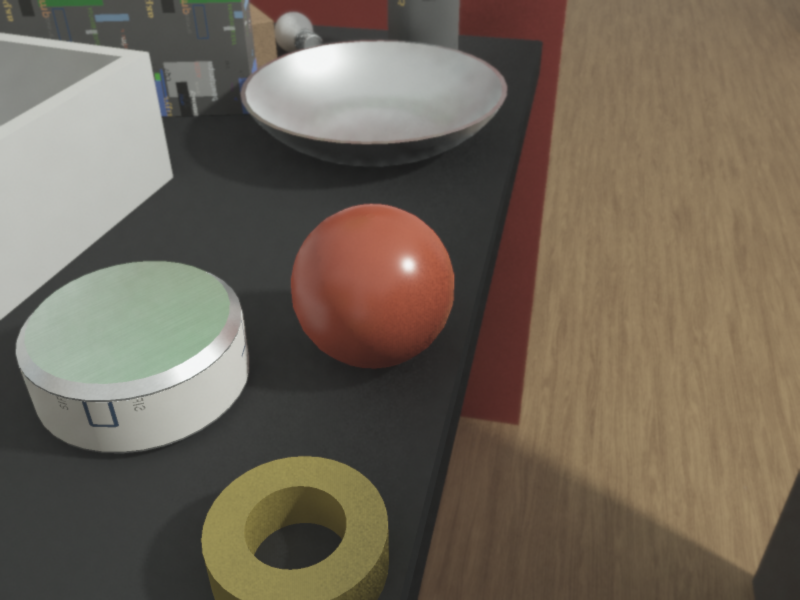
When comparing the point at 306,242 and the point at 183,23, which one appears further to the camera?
the point at 183,23

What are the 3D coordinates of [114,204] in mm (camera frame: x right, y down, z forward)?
(-152, -51, 434)

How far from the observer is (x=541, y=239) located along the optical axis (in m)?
1.645

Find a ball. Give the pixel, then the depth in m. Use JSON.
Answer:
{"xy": [372, 286], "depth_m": 0.300}

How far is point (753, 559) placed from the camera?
1.035 meters

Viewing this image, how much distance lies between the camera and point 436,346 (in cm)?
35.4

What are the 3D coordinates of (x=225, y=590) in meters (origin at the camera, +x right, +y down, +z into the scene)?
(-0.051, 0.085, 0.237)

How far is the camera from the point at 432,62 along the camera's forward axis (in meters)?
0.555

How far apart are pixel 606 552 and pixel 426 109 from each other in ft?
2.360

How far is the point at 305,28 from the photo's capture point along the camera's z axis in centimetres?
62.2

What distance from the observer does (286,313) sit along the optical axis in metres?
0.374

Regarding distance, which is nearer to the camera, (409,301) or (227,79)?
(409,301)

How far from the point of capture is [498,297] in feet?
3.597

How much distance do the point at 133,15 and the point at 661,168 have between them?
1586 mm

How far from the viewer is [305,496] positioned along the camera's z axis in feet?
0.889

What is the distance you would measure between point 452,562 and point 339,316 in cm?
80.6

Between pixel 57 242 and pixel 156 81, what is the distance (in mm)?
178

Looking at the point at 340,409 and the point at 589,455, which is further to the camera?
the point at 589,455
